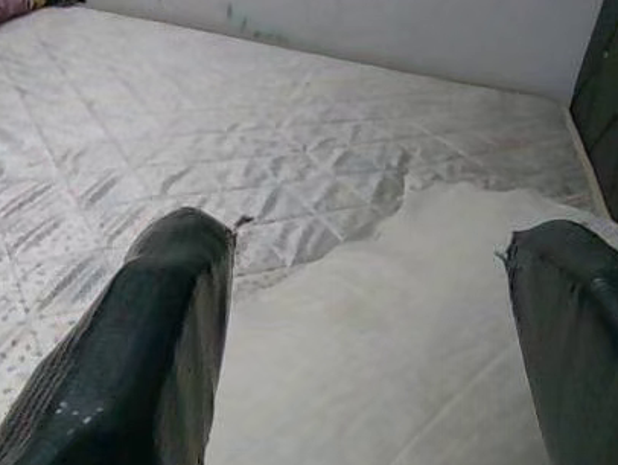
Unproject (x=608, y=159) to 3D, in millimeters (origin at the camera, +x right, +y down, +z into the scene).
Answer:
(505, -123, 1034)

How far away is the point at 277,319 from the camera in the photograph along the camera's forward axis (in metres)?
0.475

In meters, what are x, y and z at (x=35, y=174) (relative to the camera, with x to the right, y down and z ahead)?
(-0.381, -0.081, 0.874)

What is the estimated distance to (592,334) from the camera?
73 mm

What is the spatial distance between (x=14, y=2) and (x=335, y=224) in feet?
3.541

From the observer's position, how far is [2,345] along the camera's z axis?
60.2 cm

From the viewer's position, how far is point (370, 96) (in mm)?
1305

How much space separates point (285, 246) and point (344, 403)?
42.0cm

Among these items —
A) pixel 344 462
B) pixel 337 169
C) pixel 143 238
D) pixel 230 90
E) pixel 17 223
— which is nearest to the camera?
pixel 143 238

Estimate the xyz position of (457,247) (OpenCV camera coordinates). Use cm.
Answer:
(13.0, 1.3, 54.3)

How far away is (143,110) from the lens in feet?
3.611

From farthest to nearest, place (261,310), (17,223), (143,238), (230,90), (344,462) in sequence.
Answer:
(230,90) → (17,223) → (261,310) → (344,462) → (143,238)

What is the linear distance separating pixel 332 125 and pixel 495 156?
302 millimetres

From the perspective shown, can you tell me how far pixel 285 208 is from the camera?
0.875 m

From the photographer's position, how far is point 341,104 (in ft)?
4.077

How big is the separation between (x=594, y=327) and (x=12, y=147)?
38.98 inches

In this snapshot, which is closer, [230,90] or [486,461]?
[486,461]

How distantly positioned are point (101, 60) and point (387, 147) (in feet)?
2.104

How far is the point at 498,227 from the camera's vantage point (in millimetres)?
579

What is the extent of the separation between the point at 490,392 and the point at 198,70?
41.87 inches

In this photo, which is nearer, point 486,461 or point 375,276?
point 486,461

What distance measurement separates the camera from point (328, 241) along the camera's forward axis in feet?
2.694

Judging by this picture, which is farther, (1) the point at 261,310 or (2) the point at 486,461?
(1) the point at 261,310
